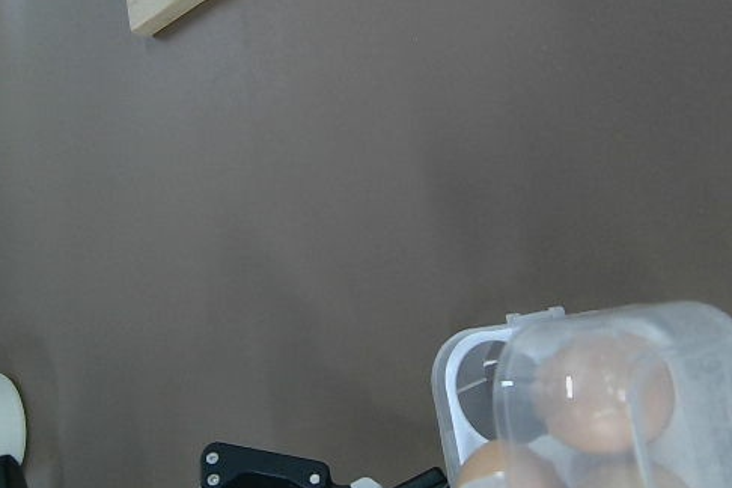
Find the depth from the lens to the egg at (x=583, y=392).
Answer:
23.5 centimetres
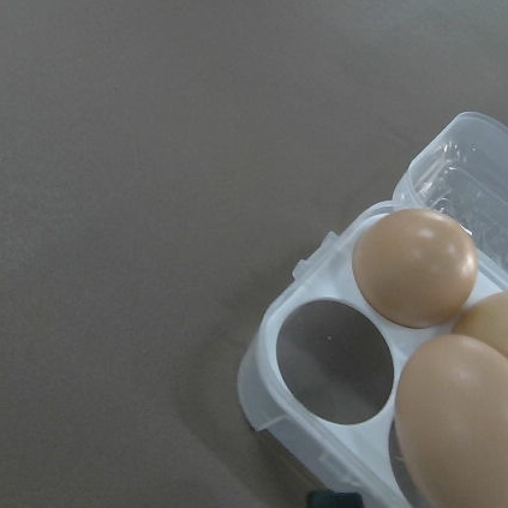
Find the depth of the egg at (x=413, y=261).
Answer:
18.4 centimetres
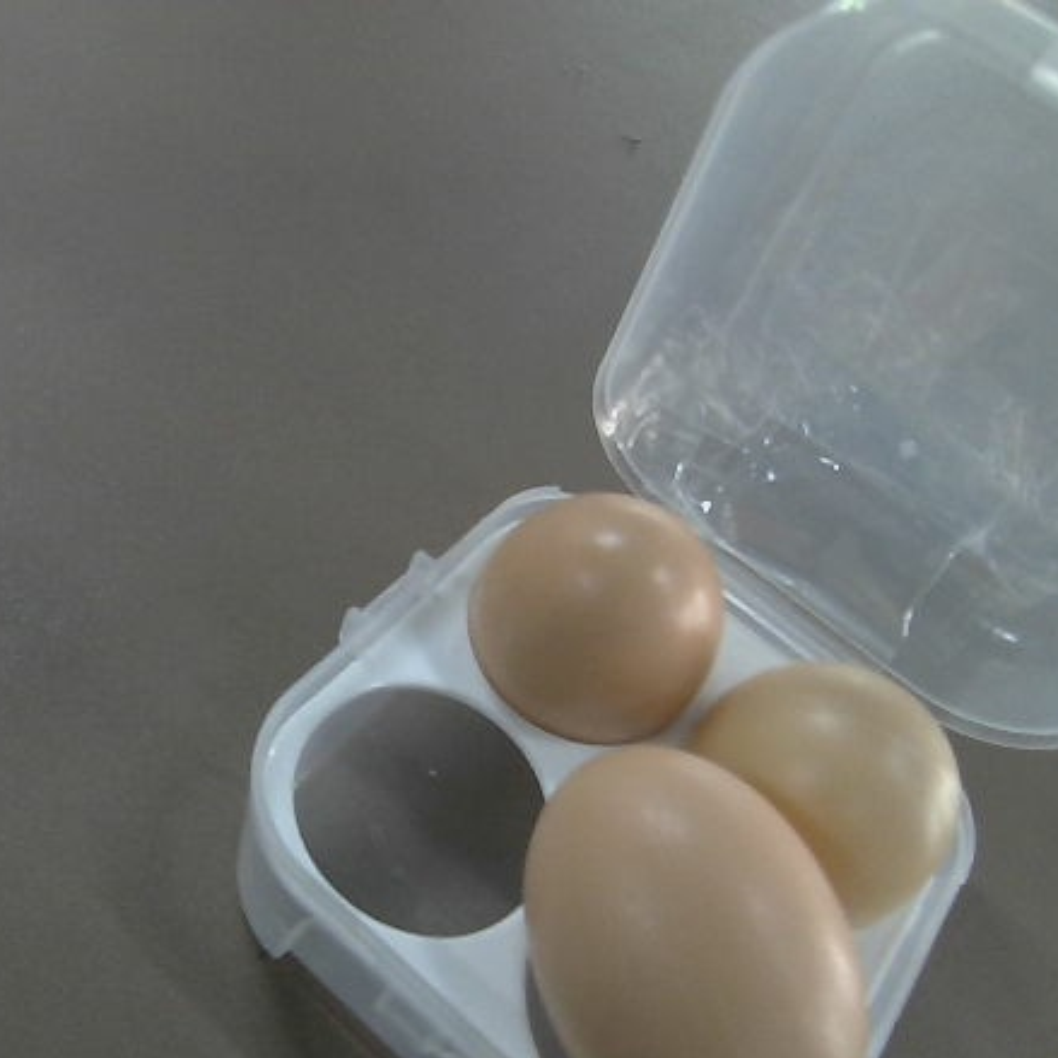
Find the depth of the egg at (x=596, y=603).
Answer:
17.6 centimetres
